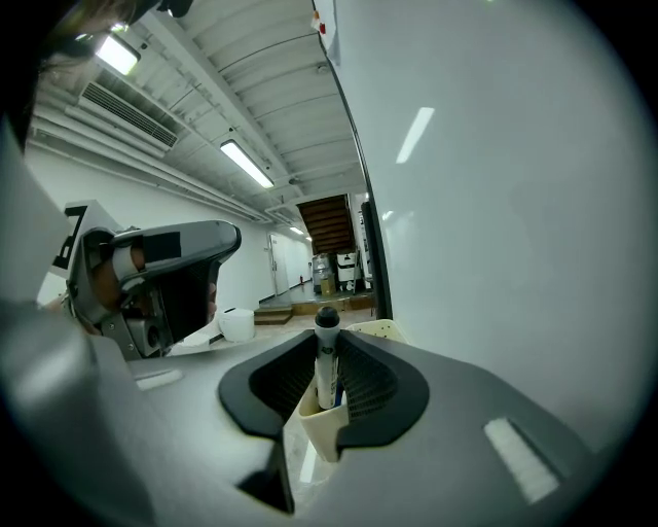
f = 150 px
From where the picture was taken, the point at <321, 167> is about 7.3 ft away.
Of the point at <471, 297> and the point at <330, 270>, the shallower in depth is the point at <471, 297>.
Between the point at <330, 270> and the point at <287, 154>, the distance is 9.2 ft.
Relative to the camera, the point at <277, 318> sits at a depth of 9.9 ft.
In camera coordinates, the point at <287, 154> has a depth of 6.8 ft.
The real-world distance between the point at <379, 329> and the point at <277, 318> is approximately 10.7 ft.
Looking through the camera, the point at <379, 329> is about 0.6 ft away.
